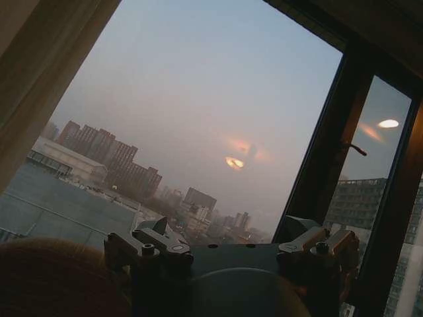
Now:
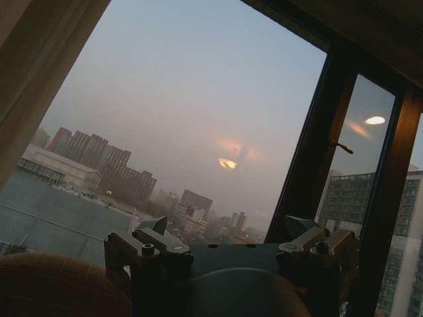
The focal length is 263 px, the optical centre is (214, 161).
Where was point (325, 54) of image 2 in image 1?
[341, 54]
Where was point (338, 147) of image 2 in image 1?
[351, 148]
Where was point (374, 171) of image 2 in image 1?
[384, 176]
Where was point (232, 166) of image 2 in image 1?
[240, 165]
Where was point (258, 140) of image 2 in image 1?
[267, 140]
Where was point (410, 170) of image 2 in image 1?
out of view
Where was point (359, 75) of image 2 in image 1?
[375, 76]
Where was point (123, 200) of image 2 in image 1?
[128, 195]
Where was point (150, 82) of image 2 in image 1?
[159, 78]
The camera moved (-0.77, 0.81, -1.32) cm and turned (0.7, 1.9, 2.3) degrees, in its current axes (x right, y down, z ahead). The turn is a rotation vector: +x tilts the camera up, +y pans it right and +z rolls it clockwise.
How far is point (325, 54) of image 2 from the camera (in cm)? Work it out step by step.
Match in image 1: (341, 54)
Lens distortion: small
With the camera's turn undone = (341, 54) rotated by (-0.7, -1.9, -2.3) degrees = (326, 55)
Shift in x = 326 - 325 = 1 px, too small to triangulate
Estimated depth ~ 149.6 cm
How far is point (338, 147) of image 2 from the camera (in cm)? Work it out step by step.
Match in image 1: (351, 148)
Lens distortion: small
With the camera's turn undone = (351, 148) rotated by (-0.7, -1.9, -2.3) degrees = (339, 146)
Shift in x = 339 - 338 = 1 px, too small to triangulate
Estimated depth ~ 141.5 cm
